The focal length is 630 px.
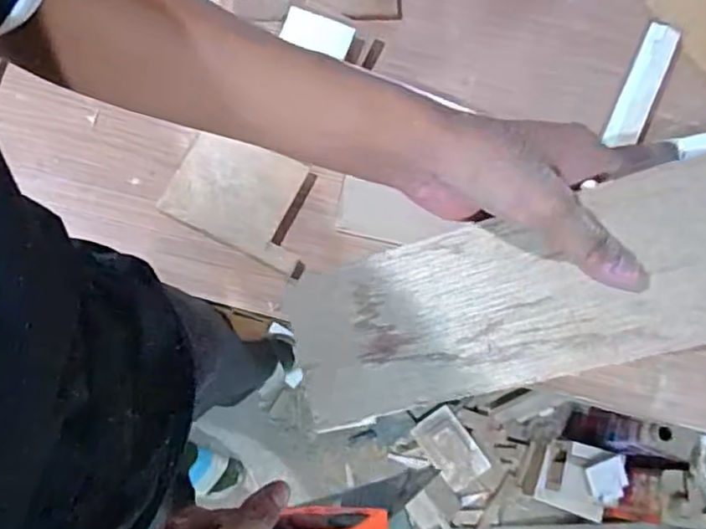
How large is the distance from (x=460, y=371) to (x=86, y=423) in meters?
0.24

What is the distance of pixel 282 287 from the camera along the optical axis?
72.6 centimetres

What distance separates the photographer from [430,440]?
1.37 meters

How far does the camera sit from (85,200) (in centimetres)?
73.3

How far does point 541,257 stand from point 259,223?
0.43 m

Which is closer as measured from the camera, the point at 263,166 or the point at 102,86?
the point at 102,86

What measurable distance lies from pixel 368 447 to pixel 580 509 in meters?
0.46

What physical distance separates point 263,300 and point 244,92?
40.0 centimetres

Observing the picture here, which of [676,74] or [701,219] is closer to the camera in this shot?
[701,219]

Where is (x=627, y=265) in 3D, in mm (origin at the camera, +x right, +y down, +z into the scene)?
(140, 3, 350)

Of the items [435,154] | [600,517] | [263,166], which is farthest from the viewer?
[600,517]

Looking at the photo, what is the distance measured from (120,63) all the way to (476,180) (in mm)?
199

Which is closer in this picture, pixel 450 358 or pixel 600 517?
pixel 450 358

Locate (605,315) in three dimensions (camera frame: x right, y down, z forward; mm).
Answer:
(131, 29, 353)

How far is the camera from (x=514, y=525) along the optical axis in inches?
53.18

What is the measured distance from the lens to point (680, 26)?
36.03 inches

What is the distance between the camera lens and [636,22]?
90.7 centimetres

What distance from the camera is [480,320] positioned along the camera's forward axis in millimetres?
366

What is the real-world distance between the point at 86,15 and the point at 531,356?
297mm

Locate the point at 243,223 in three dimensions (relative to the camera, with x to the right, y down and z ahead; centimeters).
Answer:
(-13.2, -4.5, 73.6)

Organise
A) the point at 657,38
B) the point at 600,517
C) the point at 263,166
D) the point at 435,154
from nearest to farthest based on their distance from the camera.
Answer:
the point at 435,154 → the point at 263,166 → the point at 657,38 → the point at 600,517

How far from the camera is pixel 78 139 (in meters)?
0.76

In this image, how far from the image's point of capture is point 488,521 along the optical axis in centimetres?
135.2
